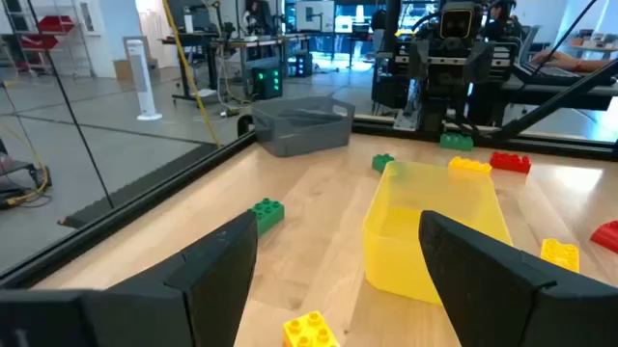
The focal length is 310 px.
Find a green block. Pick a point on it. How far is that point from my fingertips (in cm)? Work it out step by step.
Where the fingertips would meet: at (340, 231), depth ~ 11.0 cm
Green block: at (268, 210), depth ~ 39.0 cm
Ahead = object depth - fingertip depth = 39.0 - 11.0 = 28.0 cm
Right of the fingertips ~ -6.3 cm
Down from the fingertips ~ 2.3 cm
Total distance = sqrt(ahead**2 + right**2 + down**2) = sqrt(28.0**2 + (-6.3)**2 + 2.3**2) = 28.8 cm
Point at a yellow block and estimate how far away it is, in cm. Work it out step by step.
Location: (307, 333)
Edge pixels: (283, 329), (329, 329)
Size in the image = 329 - 283 = 46 px
True size ~ 3.5 cm
Depth = focal length * true size / size in the image = 310 * 3.5 / 46 = 23.6 cm
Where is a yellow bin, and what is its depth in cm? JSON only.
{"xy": [421, 187], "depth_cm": 41.4}
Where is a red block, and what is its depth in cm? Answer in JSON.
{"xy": [507, 162], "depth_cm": 54.7}
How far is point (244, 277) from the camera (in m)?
0.089
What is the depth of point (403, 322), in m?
0.266
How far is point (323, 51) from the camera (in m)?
4.434
